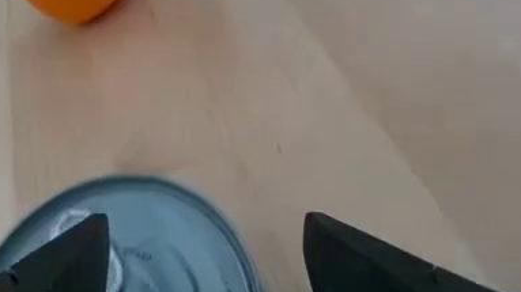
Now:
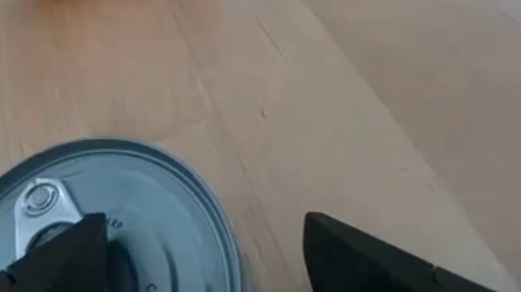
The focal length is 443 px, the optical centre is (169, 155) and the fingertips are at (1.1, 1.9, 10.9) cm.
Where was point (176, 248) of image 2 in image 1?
[202, 280]
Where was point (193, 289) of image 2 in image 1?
out of view
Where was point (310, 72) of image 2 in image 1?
[322, 109]
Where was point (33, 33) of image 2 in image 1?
[59, 65]
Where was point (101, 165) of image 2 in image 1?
[129, 200]
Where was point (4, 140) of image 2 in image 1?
[31, 169]
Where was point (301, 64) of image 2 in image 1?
[313, 101]
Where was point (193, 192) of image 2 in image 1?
[214, 223]
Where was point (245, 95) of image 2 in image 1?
[261, 130]
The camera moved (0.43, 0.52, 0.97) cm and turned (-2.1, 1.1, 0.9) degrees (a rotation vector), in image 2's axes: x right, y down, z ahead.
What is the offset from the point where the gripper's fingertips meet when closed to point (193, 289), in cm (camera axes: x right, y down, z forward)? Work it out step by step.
In image 1: out of view, so can't triangulate
Depth by eye: about 10.0 cm
Right of the camera = (x - centre x) * depth / focal length = (193 - 169) * 10.0 / 443 = 0.5 cm
Down from the camera = (y - centre y) * depth / focal length = (289 - 155) * 10.0 / 443 = 3.0 cm
From the fingertips = (right, down, depth) - fingertips = (0.5, 3.0, 10.0) - (1.1, 1.9, 10.9) = (-0.6, 1.1, -0.9) cm
Between the fingers? yes
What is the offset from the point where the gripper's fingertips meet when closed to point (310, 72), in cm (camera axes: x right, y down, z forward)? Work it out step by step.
In image 1: (322, 109)
Lens distortion: small
Corrected for the turn = (322, 109) rotated by (2.1, -1.1, -0.9) degrees = (312, 91)
Parallax in y = 91 - 72 = 19 px
Pixels from centre = 91 - 155 = -64 px
Depth = (focal length * move down - pixels from centre * move ahead) / parallax = (443 * 0.52 - (-64) * 0.97) / 19 = (230.36 - (-62.08)) / 19 = 292.44 / 19 = 15.4 cm
Right of the camera = (x - centre x) * depth / focal length = (310 - 169) * 15.4 / 443 = 4.9 cm
Down from the camera = (y - centre y) * depth / focal length = (72 - 155) * 15.4 / 443 = -2.9 cm
From the fingertips = (right, down, depth) - fingertips = (4.9, -2.9, 15.4) - (1.1, 1.9, 10.9) = (3.8, -4.8, 4.5) cm
Between the fingers? no
